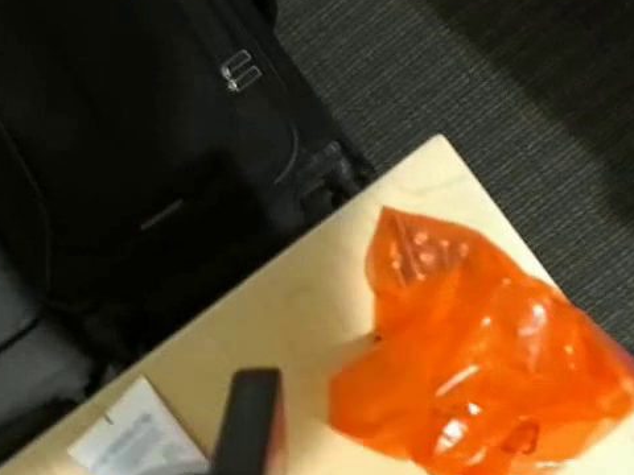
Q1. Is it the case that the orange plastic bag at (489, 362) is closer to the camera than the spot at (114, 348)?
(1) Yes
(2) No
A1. 1

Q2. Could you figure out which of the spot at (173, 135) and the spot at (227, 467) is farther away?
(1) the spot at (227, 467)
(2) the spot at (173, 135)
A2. 2

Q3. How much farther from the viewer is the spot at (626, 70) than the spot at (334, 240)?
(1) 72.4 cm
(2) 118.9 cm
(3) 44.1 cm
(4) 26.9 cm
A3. 1

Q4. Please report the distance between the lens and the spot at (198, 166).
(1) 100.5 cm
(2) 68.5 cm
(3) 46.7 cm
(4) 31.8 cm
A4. 1

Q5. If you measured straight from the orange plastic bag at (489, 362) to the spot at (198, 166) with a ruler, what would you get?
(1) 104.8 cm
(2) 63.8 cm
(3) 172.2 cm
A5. 2

